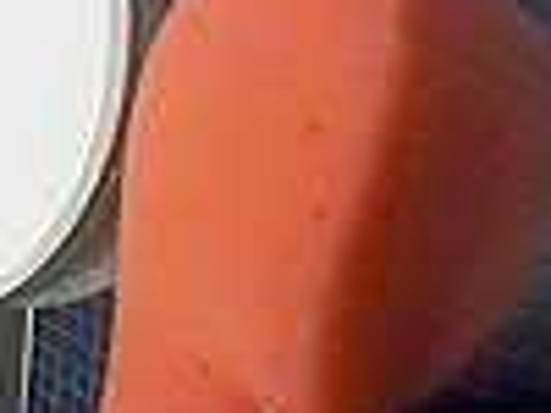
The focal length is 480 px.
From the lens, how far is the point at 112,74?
7.56 inches

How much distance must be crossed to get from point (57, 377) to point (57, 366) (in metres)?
0.024

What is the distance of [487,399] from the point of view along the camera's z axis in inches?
21.80

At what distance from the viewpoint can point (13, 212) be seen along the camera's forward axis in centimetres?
23.4

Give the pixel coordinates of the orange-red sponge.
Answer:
(333,206)

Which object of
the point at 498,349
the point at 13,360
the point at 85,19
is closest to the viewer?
the point at 85,19

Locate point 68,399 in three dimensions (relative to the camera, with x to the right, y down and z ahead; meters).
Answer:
(-0.431, 0.404, 0.952)

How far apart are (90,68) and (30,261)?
0.104m

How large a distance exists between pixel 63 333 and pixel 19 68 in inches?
33.96

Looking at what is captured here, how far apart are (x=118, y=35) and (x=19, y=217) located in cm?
10.9

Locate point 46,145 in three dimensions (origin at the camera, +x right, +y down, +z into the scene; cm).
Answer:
(-10.8, -2.9, 21.6)

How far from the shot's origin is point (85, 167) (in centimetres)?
20.4

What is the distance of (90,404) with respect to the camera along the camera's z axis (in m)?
0.908

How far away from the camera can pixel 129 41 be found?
0.191 m

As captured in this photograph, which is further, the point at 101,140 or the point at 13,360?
the point at 13,360

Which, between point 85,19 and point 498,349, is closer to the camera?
point 85,19

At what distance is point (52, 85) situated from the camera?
0.693 feet

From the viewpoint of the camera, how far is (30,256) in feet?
0.754
